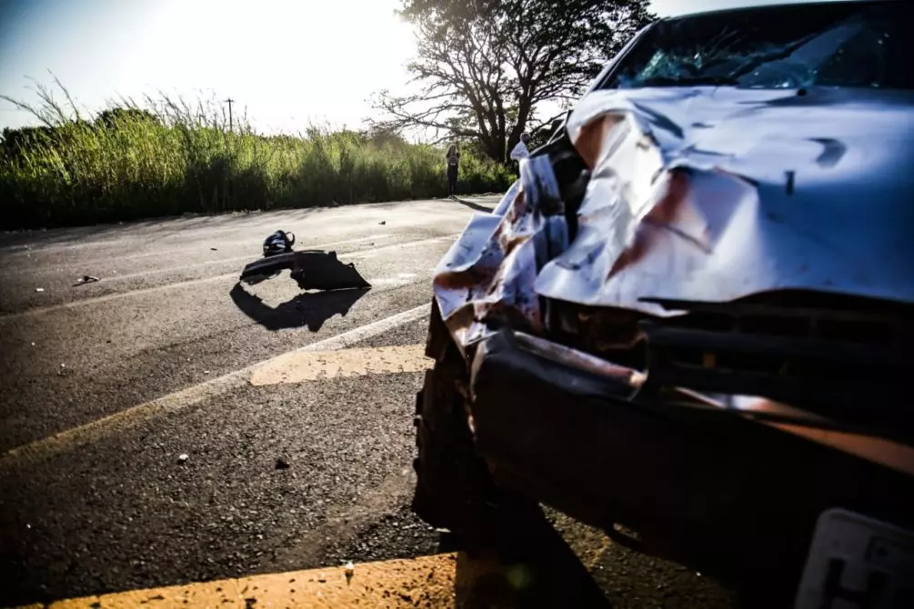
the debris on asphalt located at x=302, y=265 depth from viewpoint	4.8 m
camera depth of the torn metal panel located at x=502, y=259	1.8 m
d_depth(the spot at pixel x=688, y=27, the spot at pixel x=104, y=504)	0.7 m
